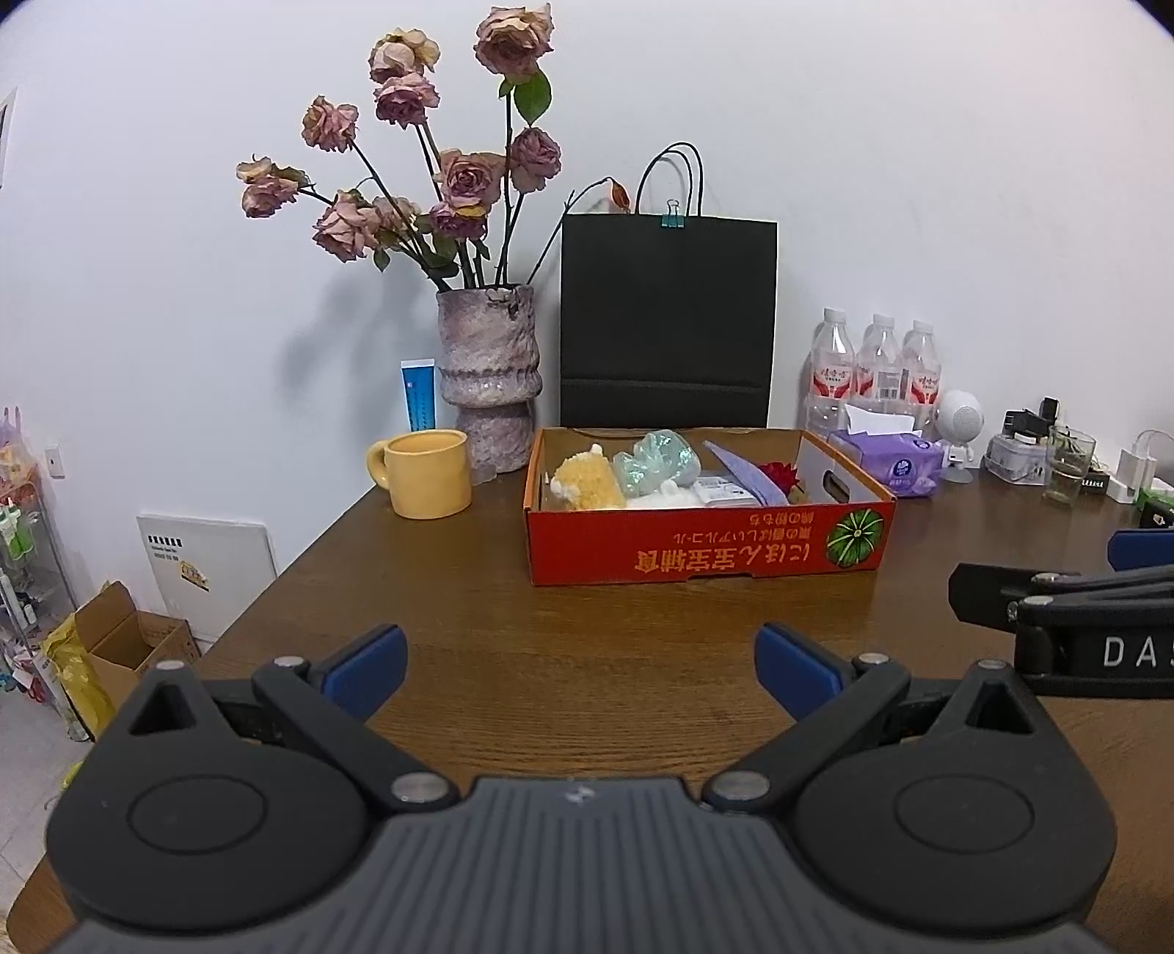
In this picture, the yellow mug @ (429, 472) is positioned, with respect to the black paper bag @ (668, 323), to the left.
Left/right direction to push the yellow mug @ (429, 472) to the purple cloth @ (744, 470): right.
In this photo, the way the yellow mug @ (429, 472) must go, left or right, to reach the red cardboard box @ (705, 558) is right.
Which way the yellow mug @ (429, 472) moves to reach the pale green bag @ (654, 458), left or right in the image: right.
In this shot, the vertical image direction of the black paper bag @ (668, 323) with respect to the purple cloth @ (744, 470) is up.
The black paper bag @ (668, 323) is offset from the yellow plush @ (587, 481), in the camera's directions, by 96 mm right, 186 mm up and 149 mm forward.
